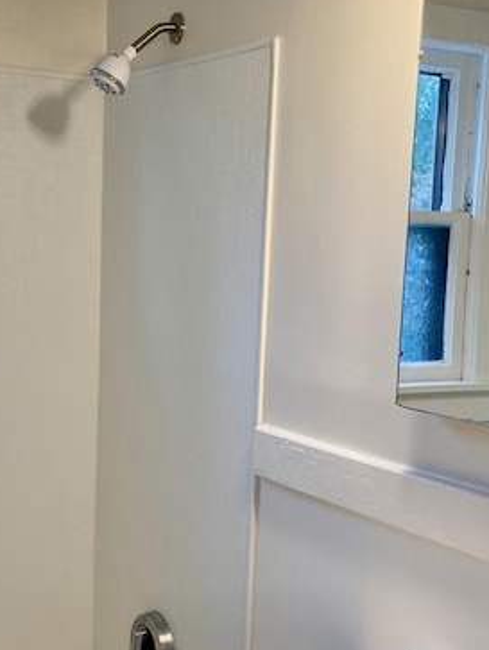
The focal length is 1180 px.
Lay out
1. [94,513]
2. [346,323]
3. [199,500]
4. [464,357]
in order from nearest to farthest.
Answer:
[464,357] → [346,323] → [199,500] → [94,513]

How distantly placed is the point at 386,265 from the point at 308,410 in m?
0.32

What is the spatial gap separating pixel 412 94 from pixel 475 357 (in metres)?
0.42

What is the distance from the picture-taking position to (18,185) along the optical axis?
2677 millimetres

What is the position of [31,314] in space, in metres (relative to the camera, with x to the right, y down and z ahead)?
(-0.49, -0.02, 2.71)

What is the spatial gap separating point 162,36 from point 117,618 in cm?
130

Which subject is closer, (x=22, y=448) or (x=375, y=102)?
(x=375, y=102)

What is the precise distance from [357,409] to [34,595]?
48.5 inches

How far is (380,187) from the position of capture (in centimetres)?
183

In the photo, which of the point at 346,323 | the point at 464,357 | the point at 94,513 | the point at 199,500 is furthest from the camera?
the point at 94,513

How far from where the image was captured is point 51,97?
2.70 metres

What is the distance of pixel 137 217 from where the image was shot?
261cm

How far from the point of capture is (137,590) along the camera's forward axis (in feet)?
8.58

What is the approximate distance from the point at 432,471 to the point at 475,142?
1.51ft

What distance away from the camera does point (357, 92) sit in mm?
1889

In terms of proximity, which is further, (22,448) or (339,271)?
(22,448)

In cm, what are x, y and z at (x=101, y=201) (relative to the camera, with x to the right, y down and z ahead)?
(-33, -28, 278)

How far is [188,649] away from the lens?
2.38m

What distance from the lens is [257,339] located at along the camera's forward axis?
2.15 metres

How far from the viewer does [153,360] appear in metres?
2.55

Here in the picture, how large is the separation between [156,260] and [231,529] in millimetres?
629

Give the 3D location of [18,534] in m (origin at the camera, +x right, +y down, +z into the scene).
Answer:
(-0.53, 0.49, 2.74)

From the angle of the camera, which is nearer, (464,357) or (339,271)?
(464,357)
